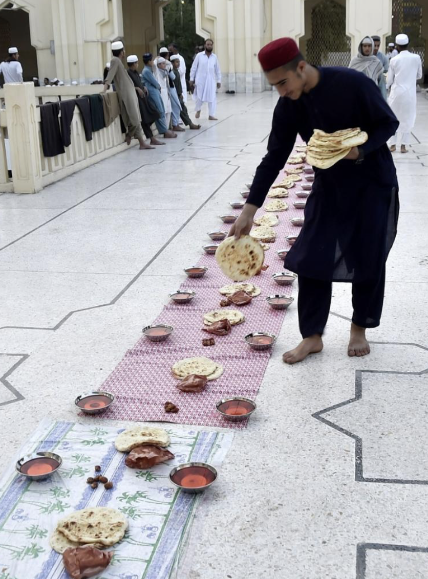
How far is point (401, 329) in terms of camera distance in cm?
398

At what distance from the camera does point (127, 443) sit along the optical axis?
9.26 ft

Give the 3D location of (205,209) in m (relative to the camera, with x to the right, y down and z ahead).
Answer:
(-0.09, -0.80, 7.15)

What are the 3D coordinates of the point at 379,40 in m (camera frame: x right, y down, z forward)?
(3.05, -4.59, 13.20)

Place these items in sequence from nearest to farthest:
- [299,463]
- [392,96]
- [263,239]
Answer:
[299,463], [263,239], [392,96]

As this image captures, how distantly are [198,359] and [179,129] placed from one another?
10735 millimetres

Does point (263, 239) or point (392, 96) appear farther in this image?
point (392, 96)

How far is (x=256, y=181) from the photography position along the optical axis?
3447 mm

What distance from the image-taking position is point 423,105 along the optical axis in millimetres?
18016

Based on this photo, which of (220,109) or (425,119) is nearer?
(425,119)

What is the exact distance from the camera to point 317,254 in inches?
131

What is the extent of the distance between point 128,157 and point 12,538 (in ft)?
29.2

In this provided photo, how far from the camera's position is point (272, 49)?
2.93m

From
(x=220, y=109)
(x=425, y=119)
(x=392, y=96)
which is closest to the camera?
(x=392, y=96)

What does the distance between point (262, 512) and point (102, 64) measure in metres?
23.2

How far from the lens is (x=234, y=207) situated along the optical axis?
281 inches

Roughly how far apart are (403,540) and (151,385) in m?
1.48

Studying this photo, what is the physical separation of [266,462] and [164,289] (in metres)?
2.23

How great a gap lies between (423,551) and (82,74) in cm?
2367

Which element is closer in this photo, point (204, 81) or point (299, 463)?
point (299, 463)

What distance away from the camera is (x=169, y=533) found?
7.63 feet

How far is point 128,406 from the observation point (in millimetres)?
3195

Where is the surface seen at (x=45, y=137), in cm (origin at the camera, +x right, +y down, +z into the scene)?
(-197, -178, 838)
